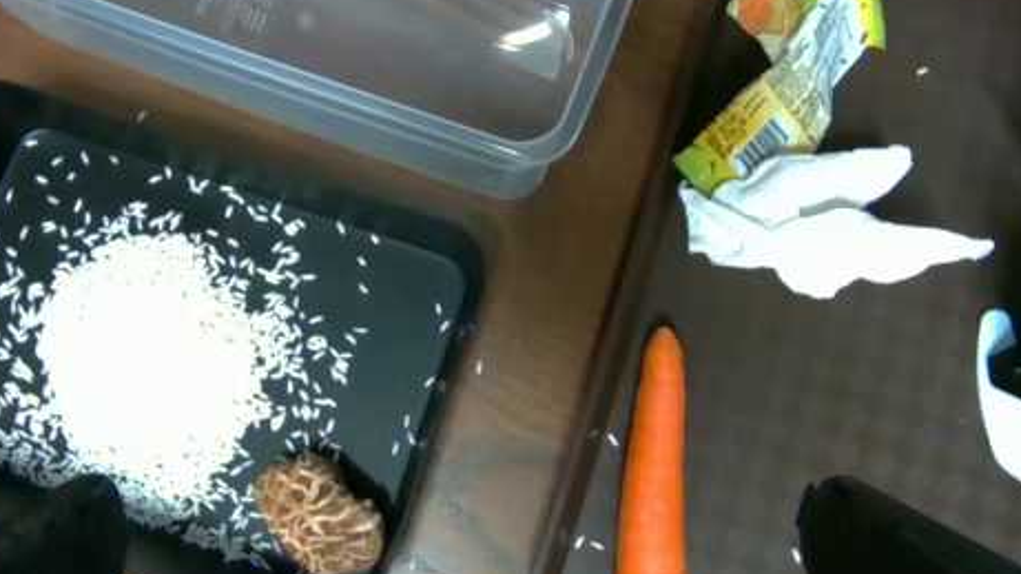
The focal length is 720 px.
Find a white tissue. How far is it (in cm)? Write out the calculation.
Location: (785, 222)
Edge pixels: (818, 155), (849, 280)
Size in pixels = √((849 − 818)² + (280 − 155)²) = 129 px
Real size ≈ 5.8 cm
Distance = focal length × real size ÷ size in pixels = 720 × 5.8 ÷ 129 = 32.4 cm
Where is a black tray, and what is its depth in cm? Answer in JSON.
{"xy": [3, 114], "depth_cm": 36.3}
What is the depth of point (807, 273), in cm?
32.8
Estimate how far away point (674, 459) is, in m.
0.320
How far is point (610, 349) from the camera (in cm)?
34.4
